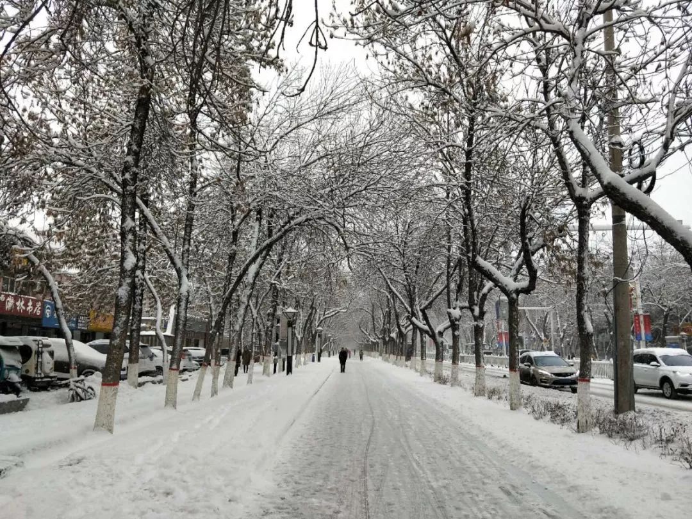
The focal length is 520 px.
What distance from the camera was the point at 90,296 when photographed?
24.3 m

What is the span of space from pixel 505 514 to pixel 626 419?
23.1 feet

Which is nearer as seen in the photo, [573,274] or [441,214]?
[573,274]

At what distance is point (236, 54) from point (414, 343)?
114 feet

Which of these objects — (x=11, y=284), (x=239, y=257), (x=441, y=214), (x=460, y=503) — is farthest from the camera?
(x=11, y=284)

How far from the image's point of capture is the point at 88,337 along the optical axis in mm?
44156

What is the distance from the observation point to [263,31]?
276 inches

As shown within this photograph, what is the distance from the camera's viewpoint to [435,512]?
17.5 feet

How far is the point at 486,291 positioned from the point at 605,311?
2502 cm

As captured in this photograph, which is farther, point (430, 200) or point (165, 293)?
point (165, 293)

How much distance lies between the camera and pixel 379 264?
28.4 metres

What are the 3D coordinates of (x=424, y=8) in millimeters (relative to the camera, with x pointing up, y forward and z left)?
(2729, 5656, -852)

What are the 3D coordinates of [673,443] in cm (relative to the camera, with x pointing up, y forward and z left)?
(-317, 897, -564)

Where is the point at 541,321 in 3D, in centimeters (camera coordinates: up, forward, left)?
(-834, 7031, -2632)

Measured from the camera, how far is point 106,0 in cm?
632

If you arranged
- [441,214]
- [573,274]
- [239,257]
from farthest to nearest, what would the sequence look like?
[239,257] > [441,214] > [573,274]

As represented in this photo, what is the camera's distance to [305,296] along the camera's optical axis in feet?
124

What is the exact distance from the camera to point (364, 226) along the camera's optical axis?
16.5 meters

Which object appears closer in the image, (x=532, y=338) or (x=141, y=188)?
(x=141, y=188)

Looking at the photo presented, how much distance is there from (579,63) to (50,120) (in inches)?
412

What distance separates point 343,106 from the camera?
49.7 feet

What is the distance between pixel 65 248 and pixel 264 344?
12.9m

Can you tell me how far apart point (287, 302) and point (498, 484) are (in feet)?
122
